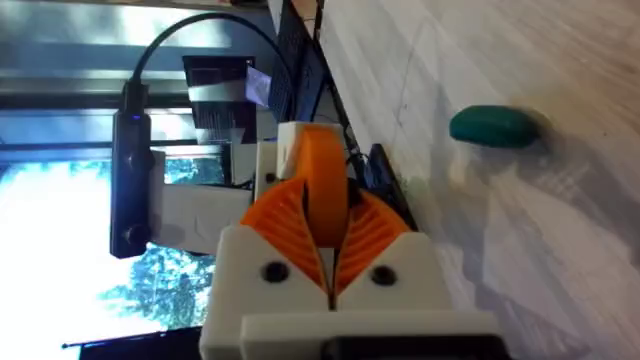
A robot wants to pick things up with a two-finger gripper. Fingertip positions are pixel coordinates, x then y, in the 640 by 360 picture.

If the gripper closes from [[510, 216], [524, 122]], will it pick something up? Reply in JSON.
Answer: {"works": false, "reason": "finger_hits_object"}

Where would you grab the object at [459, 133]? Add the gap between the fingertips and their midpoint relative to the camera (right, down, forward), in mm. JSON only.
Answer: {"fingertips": [[496, 157], [502, 91]], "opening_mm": 51, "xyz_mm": [134, -38, 281]}

